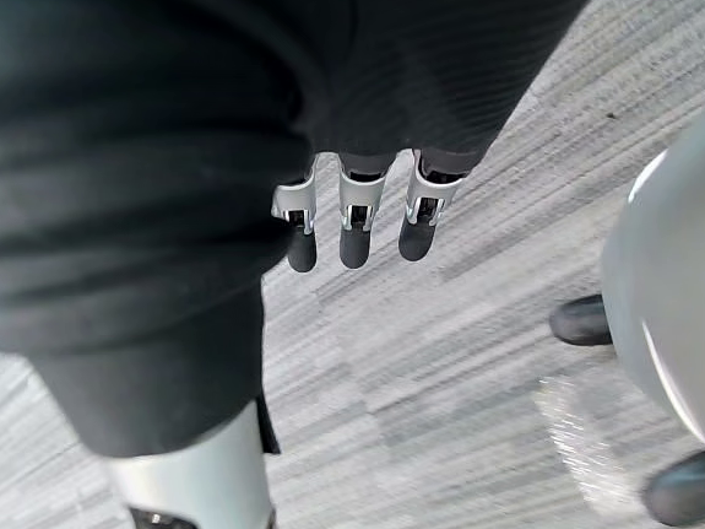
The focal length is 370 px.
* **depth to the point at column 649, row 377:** 235mm
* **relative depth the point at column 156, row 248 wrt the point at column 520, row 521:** -502mm
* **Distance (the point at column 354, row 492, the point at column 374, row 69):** 747mm
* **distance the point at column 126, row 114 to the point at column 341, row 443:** 731mm
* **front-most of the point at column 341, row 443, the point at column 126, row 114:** The point at column 126, row 114
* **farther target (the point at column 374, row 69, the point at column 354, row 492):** The point at column 354, row 492
